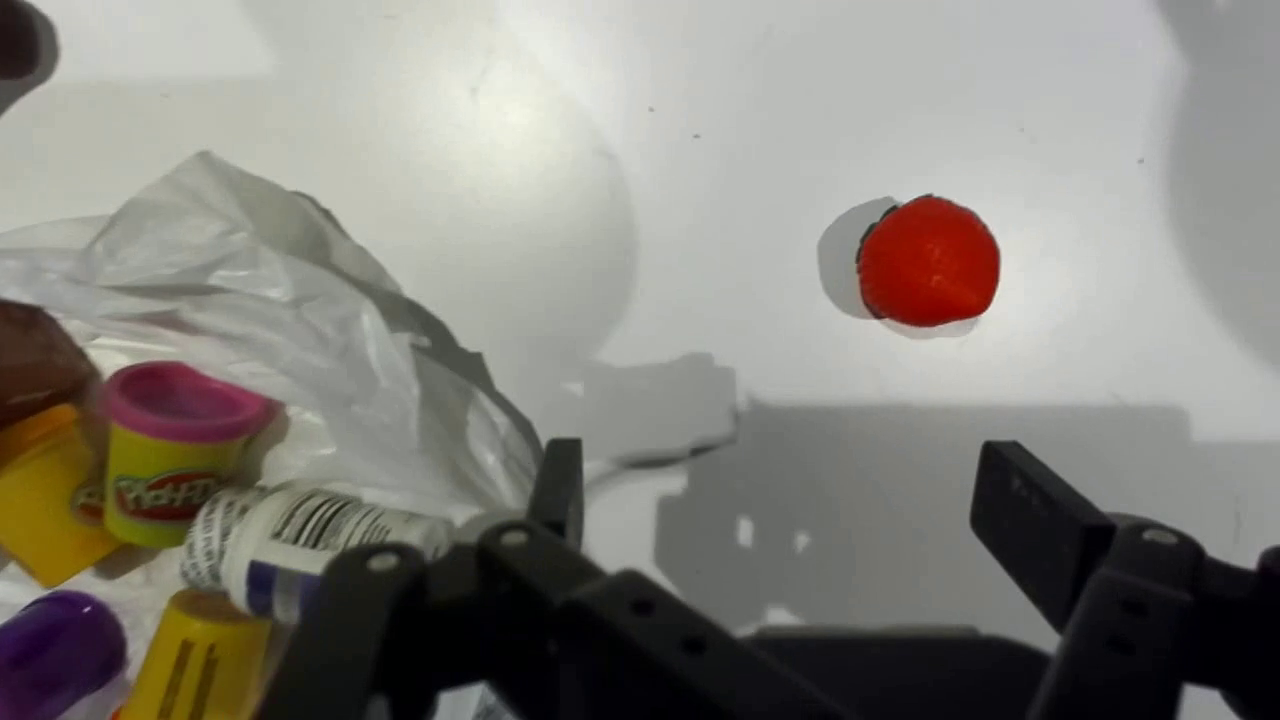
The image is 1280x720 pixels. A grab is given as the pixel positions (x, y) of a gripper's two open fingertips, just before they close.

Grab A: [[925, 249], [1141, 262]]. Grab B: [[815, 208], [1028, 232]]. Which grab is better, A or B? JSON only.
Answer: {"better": "B", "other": "finger_hits_object"}

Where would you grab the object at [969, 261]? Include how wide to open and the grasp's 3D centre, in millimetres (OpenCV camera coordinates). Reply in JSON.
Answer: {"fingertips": [[906, 353], [918, 170]], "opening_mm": 65, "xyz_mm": [97, -36, 263]}

